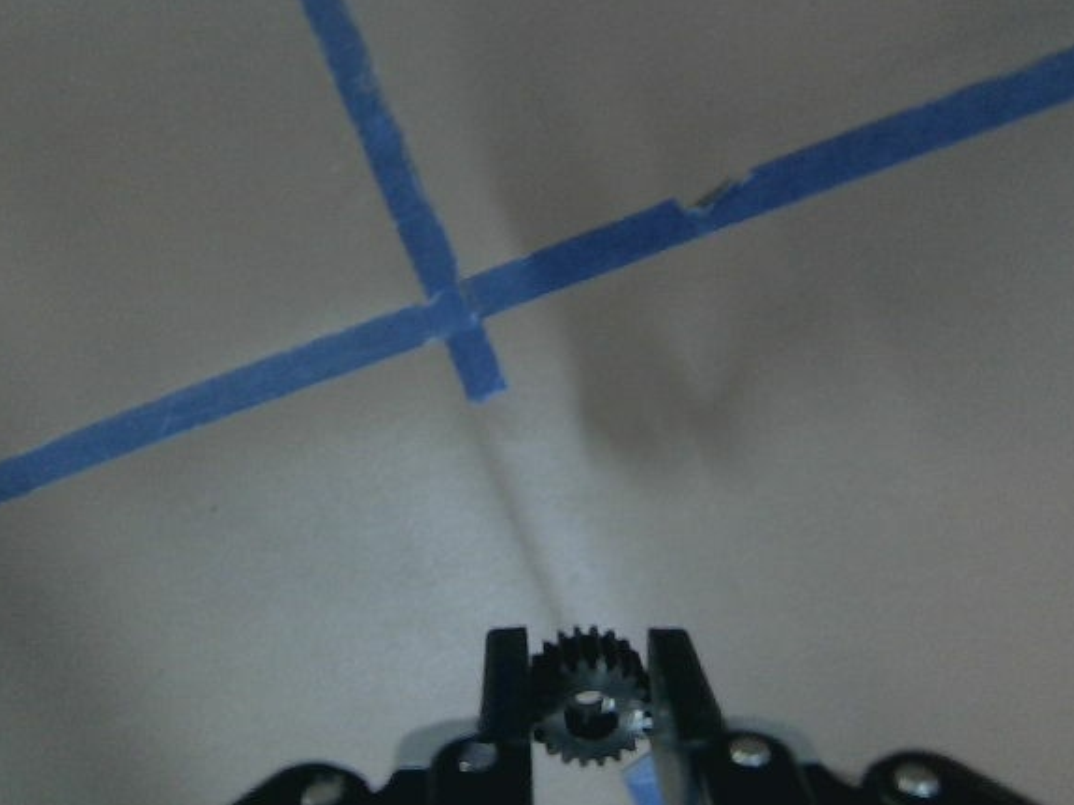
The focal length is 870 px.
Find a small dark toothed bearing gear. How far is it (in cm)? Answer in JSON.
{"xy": [587, 677], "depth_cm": 14.4}
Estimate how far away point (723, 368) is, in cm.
19.3
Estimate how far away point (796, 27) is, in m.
0.174
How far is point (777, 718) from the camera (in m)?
0.212
